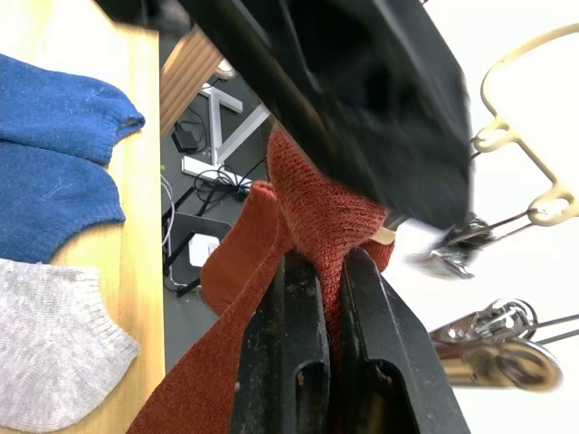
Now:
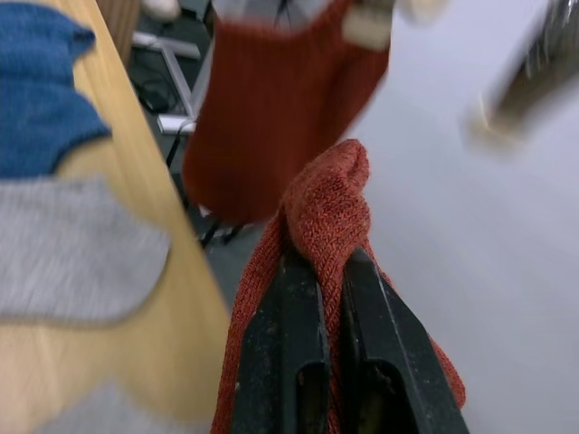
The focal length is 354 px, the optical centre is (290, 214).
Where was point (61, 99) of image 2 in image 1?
[91, 179]
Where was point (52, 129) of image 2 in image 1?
[71, 208]
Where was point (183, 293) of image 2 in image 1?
[131, 409]
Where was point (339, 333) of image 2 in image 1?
on the gripper
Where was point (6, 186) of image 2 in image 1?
[6, 263]
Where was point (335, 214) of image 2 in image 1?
moved
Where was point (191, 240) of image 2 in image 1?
[159, 349]
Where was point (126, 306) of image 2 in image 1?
[69, 416]
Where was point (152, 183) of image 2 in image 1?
[143, 279]
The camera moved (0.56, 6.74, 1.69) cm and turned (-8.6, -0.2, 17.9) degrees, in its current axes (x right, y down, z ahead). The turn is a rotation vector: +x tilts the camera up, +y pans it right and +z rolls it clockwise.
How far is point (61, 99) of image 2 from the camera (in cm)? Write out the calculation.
Match in image 1: (91, 179)
Lens distortion: small
Without the rotation = (91, 179) rotated by (8.6, 0.2, -17.9) degrees = (81, 189)
Shift in y = 189 - 99 = 90 px
Pixels from centre = 189 - 214 = -25 px
Depth = (focal length · move down - pixels from centre · move ahead) / shift = (354 · 6.74 - (-25) · 1.69) / 90 = (2385.96 - (-42.25)) / 90 = 2428.21 / 90 = 27.0 cm
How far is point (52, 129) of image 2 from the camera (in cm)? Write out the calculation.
Match in image 1: (71, 208)
Lens distortion: small
Without the rotation = (71, 208) rotated by (8.6, 0.2, -17.9) degrees = (73, 223)
Shift in y = 223 - 129 = 94 px
Pixels from centre = 223 - 214 = 9 px
Depth = (focal length · move down - pixels from centre · move ahead) / shift = (354 · 6.74 - 9 · 1.69) / 94 = (2385.96 - 15.21) / 94 = 2370.75 / 94 = 25.2 cm
